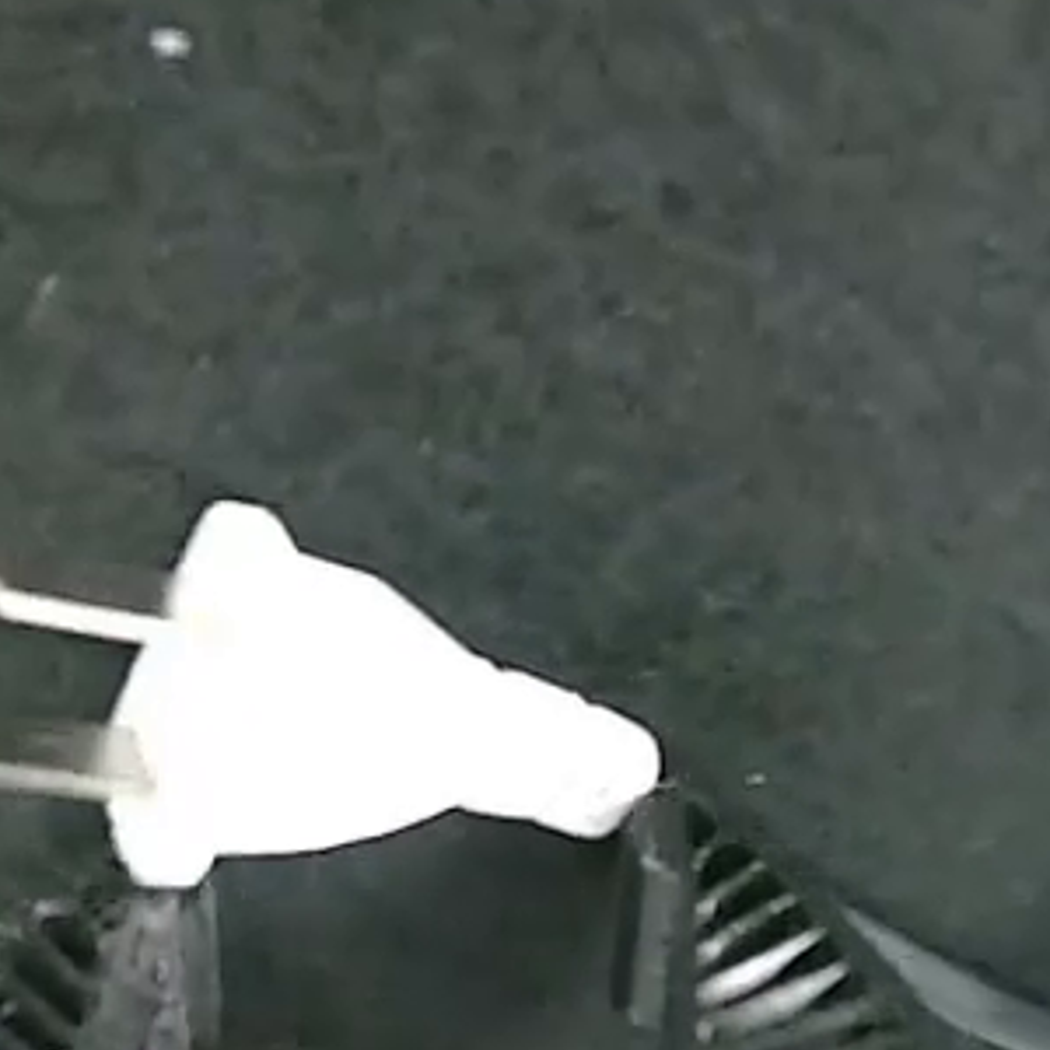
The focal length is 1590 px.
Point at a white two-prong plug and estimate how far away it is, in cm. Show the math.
Location: (302, 712)
Edge pixels: (229, 860), (369, 574)
Size in pixels = √((369 - 229)² + (860 - 574)²) = 318 px
Actual size ≈ 2.3 cm
Depth = focal length · actual size / size in pixels = 1590 · 2.3 / 318 = 11.5 cm
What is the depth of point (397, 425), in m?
0.103
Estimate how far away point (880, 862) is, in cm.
12.5
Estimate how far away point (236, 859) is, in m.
0.119
